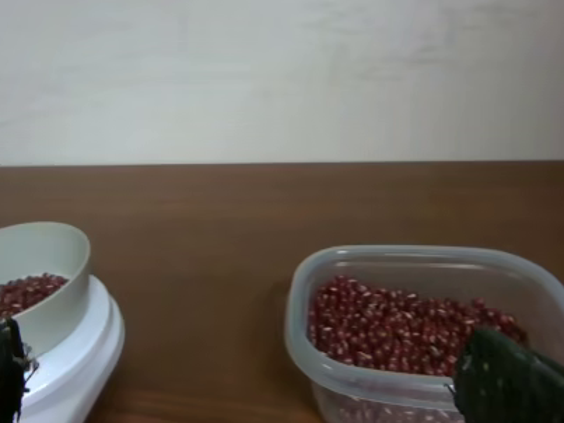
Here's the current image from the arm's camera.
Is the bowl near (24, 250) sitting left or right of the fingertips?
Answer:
left
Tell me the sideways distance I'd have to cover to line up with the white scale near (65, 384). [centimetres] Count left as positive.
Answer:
+11.6
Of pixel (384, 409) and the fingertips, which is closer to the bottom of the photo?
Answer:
pixel (384, 409)
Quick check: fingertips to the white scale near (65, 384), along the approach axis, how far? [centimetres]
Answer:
13.3
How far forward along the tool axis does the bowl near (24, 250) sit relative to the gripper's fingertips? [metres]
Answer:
0.233
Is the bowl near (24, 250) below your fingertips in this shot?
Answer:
no
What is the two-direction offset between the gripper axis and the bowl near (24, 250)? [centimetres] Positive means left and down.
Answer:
+17.9, +13.1
